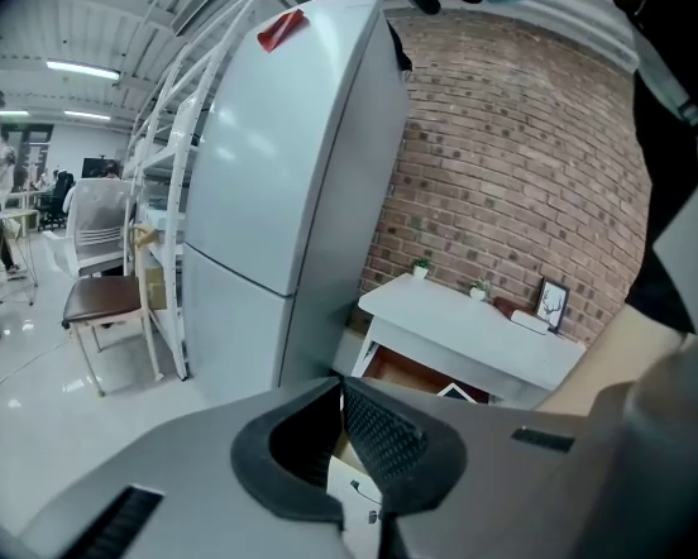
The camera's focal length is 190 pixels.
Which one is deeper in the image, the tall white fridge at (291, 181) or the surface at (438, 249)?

surface at (438, 249)

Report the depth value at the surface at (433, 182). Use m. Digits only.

0.761

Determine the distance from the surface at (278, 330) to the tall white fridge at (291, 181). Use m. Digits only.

0.312

